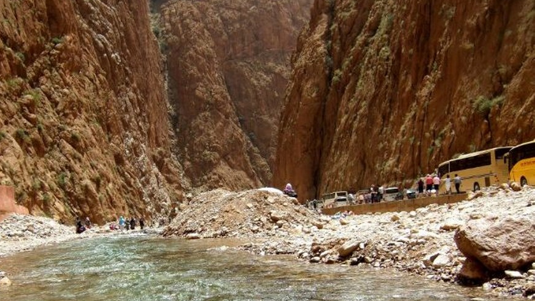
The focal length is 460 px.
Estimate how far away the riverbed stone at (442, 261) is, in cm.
854.7
